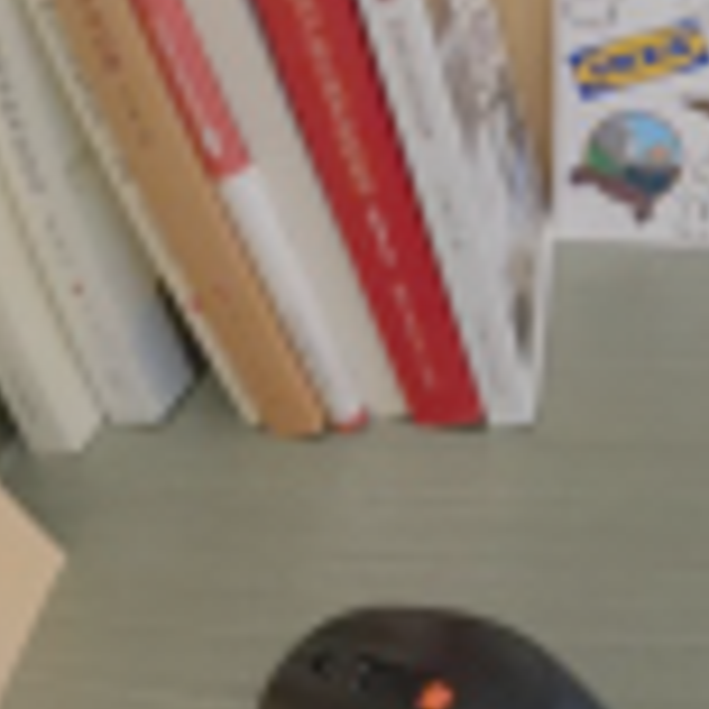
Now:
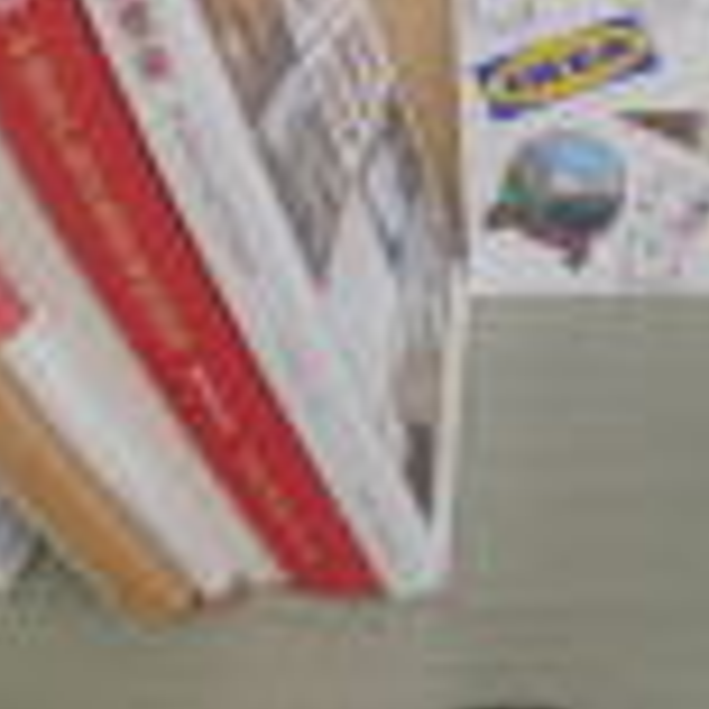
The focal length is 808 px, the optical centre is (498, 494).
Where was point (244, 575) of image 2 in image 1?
[370, 406]
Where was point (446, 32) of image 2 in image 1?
[547, 26]
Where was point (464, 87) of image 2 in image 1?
[559, 71]
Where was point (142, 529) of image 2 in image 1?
[299, 351]
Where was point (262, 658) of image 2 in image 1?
[380, 467]
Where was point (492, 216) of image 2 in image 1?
[576, 175]
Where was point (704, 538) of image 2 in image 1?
out of view
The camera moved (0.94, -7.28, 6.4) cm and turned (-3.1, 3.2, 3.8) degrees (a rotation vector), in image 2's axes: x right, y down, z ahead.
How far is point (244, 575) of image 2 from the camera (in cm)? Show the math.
Match in image 1: (370, 406)
Lens distortion: too large to triangulate
Estimated depth ≈ 24.4 cm
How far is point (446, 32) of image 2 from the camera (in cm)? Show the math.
Match in image 1: (547, 26)
Lens distortion: too large to triangulate
Estimated depth ≈ 27.7 cm
